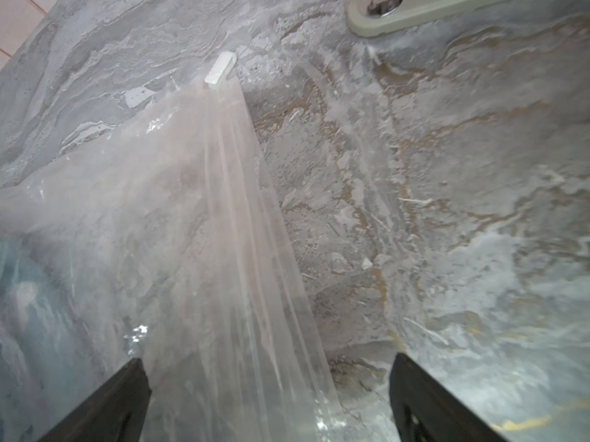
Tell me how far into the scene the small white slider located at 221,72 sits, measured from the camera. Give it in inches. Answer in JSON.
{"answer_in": 7.6}
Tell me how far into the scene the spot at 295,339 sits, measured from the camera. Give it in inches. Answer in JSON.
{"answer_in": 5.9}
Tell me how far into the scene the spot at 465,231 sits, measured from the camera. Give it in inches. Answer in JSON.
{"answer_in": 5.6}
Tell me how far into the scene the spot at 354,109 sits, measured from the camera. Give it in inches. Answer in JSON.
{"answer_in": 6.6}
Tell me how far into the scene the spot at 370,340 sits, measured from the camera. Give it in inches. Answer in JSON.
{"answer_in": 5.6}
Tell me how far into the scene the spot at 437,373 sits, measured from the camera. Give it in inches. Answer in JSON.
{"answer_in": 5.3}
